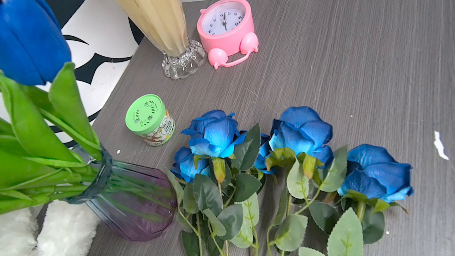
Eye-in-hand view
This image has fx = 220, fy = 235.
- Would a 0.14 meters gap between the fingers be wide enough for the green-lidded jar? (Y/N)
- Y
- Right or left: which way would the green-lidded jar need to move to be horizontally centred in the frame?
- right
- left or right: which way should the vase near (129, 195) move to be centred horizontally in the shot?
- right
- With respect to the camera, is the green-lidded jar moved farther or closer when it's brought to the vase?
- closer
